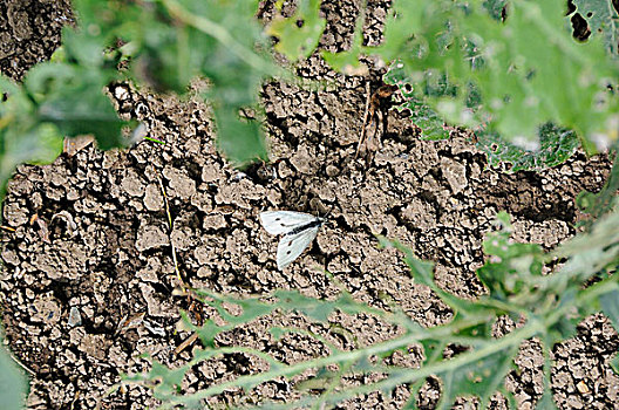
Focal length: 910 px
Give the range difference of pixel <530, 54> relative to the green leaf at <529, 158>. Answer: -0.211 meters
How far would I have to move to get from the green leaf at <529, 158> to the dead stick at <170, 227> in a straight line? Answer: 0.269 meters
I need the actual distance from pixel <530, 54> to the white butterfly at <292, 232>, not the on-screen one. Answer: 0.277 meters
